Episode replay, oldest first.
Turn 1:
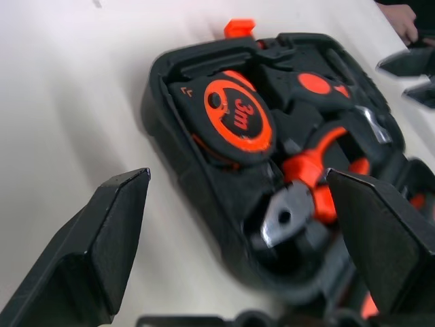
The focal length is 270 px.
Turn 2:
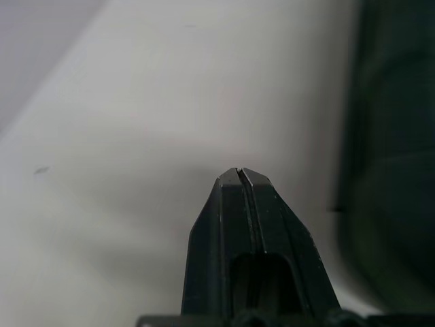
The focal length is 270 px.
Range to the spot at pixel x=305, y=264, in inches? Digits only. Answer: 2.3
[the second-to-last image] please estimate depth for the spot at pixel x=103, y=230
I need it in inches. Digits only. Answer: 2.5
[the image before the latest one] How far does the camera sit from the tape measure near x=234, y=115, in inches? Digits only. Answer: 6.1
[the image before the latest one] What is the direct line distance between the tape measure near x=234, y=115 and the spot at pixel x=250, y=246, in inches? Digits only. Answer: 2.8
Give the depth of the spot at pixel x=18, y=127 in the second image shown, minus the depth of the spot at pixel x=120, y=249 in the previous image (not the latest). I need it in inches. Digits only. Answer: 4.0
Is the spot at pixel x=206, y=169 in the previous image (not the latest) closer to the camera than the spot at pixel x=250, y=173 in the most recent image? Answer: no
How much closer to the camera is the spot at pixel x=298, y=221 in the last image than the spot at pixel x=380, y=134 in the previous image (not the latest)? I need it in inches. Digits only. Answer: 6.2
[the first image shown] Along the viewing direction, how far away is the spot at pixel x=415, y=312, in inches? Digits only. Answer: 2.4
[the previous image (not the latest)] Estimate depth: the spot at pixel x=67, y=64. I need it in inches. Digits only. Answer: 5.6
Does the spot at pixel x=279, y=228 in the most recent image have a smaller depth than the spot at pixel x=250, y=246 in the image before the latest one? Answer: yes
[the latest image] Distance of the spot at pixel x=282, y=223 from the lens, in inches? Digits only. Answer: 2.6
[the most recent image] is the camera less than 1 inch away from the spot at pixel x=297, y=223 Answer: no
